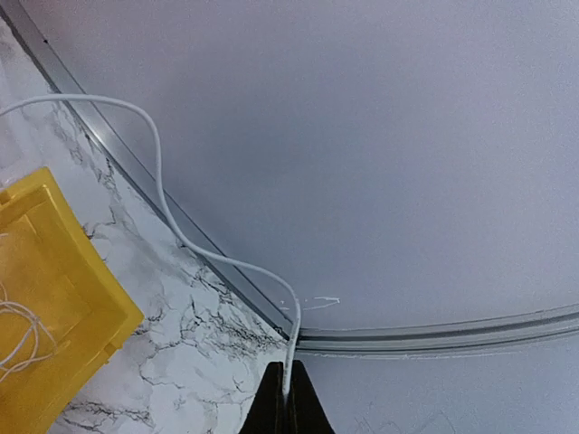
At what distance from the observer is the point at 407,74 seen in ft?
0.56

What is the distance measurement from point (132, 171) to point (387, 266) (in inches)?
11.08

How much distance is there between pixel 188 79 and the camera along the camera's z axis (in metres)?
0.22

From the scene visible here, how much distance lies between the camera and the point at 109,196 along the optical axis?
10.26 inches

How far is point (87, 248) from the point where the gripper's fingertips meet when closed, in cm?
14.5

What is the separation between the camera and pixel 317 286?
0.37 meters

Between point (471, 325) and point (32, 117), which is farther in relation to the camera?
point (471, 325)

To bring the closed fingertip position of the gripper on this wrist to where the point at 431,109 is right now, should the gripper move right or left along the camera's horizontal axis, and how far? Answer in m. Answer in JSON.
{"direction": "right", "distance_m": 0.097}

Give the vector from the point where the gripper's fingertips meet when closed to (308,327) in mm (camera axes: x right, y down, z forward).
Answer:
(40, 126, 375)

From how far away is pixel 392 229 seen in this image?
26.7 cm

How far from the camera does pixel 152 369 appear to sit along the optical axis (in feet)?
0.84

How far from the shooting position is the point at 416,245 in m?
0.27

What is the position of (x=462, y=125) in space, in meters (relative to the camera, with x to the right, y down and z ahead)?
(0.121, -0.060, 0.180)

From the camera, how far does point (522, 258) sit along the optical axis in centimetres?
23.8

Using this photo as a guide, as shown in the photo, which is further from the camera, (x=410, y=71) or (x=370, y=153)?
(x=370, y=153)

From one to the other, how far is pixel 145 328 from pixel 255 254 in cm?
15.1

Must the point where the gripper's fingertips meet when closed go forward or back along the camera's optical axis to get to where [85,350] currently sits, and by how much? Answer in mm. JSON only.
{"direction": "forward", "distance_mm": 70}

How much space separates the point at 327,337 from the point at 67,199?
1.300ft

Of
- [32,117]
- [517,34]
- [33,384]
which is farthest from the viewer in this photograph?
[32,117]

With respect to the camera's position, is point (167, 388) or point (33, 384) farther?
point (167, 388)

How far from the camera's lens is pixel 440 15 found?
0.450ft

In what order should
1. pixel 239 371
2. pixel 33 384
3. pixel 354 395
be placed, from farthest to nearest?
pixel 354 395 > pixel 239 371 > pixel 33 384

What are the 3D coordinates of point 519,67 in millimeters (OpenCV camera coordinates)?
(145, -90, 137)

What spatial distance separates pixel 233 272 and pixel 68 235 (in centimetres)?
24.2

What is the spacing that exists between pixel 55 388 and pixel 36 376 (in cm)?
4.7

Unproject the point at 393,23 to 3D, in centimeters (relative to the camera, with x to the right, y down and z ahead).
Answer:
(6.5, -11.1, 15.1)

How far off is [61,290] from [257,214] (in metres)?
0.20
